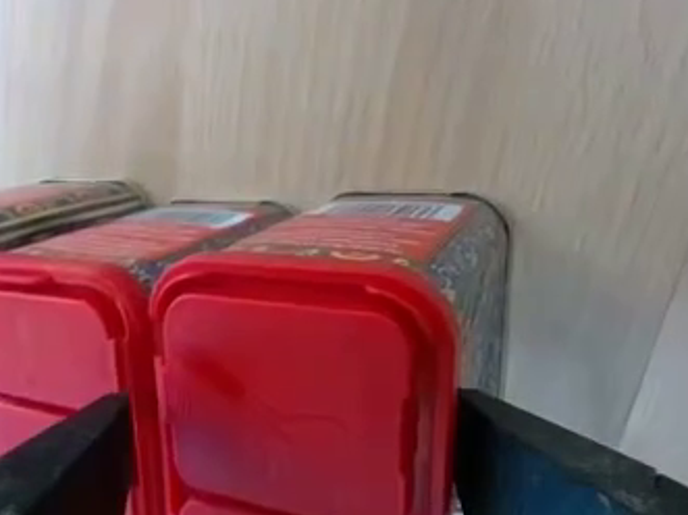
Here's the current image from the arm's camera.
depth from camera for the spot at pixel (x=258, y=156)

Around 175mm

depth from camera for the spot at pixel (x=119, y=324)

Around 102mm

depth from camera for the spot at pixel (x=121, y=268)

Around 106mm

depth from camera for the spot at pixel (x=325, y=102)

Around 167mm

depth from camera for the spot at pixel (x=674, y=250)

Around 152mm

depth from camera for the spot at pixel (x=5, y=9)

Around 187mm

